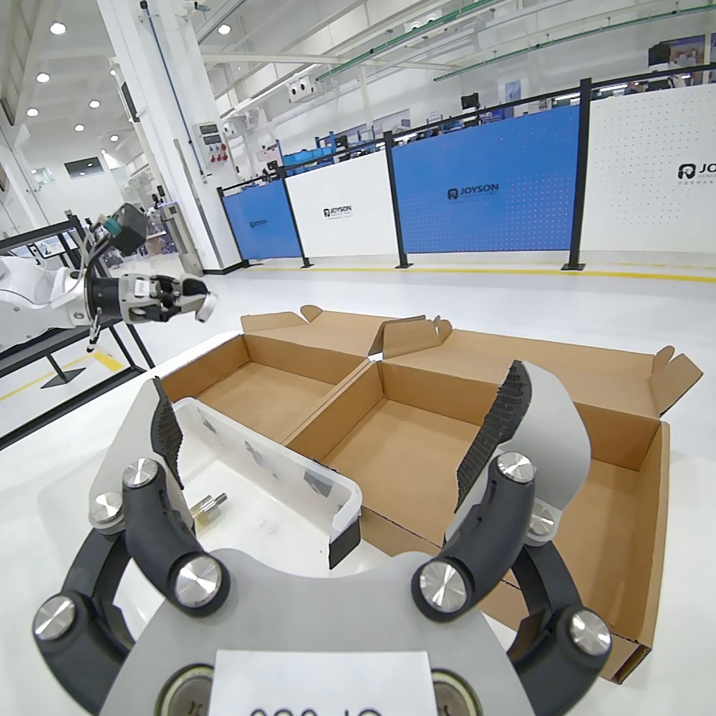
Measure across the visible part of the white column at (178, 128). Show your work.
Physical span ≈ 84.6 cm
Edges: (146, 138), (219, 117)
Span in the image = √((219 − 146)² + (138 − 117)²) = 76 px
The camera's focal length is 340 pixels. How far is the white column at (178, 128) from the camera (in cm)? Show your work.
Distance from the camera = focal length × physical span ÷ span in the image = 340 × 84.6 ÷ 76 = 378.5 cm
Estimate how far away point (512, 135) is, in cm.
221.7
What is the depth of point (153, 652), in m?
0.049
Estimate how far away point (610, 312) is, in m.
1.803
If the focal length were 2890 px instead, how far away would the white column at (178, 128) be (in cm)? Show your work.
Distance from the camera = focal length × physical span ÷ span in the image = 2890 × 84.6 ÷ 76 = 3217.0 cm
